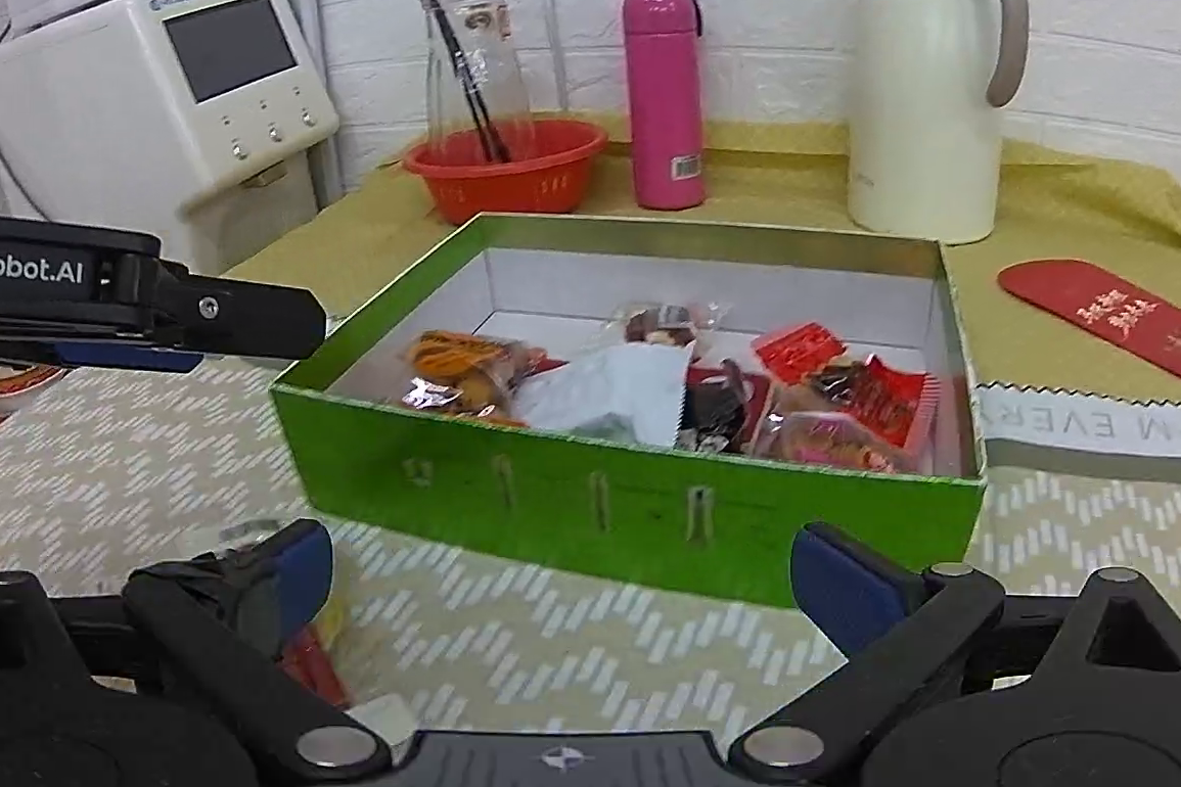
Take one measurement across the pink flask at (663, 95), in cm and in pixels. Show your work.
Real size ≈ 6.4 cm
Edges: (626, 97), (701, 95)
Apparent size = sqrt((701 - 626)^2 + (97 - 95)^2) = 75 px
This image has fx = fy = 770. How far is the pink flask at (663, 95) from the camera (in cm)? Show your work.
Distance = focal length * real size / apparent size = 770 * 6.4 / 75 = 65.7 cm
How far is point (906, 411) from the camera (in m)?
0.331
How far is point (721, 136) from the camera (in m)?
0.698
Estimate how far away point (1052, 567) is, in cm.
25.4
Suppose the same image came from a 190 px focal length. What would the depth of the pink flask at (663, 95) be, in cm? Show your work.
Distance = focal length * real size / apparent size = 190 * 6.4 / 75 = 16.2 cm
